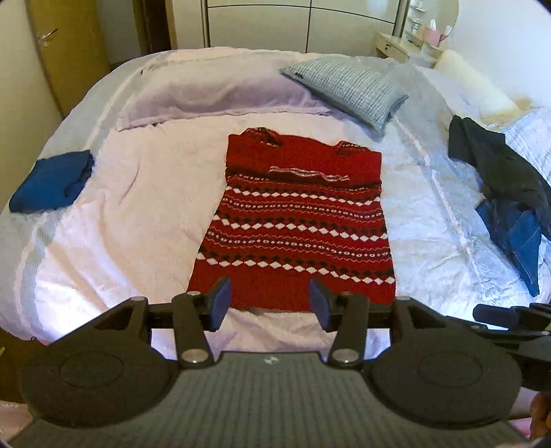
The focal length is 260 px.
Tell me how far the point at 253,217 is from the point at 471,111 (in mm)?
1189

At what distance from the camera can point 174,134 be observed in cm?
74.3

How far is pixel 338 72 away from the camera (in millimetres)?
774

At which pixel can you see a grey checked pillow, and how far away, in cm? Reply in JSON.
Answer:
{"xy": [348, 90], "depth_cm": 75.6}

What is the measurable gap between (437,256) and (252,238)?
0.43 m

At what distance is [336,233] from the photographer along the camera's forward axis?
0.54 m

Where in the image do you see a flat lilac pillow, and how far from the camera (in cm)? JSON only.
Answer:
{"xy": [206, 100], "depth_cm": 79.4}

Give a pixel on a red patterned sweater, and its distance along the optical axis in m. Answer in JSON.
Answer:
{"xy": [296, 227], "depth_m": 0.538}

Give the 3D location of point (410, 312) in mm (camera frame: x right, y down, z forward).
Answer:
(52, 34, 84)

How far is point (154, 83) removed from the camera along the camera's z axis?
30.65 inches

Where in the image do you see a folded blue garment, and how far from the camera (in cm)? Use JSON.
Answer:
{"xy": [51, 186], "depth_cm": 52.7}

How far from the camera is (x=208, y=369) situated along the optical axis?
56mm

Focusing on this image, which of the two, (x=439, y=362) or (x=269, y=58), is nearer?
(x=439, y=362)

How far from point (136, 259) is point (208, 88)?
625 millimetres

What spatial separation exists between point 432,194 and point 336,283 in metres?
0.42

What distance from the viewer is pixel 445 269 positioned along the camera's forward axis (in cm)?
48.6

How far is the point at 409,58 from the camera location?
1.29 m

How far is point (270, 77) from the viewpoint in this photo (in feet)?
2.68

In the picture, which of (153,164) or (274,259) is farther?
(153,164)

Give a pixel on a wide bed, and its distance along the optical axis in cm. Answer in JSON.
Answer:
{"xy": [113, 220], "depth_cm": 53.6}

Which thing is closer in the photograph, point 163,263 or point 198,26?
point 163,263

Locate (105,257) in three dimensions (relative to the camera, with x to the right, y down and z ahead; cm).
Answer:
(-35.8, 7.4, 46.7)
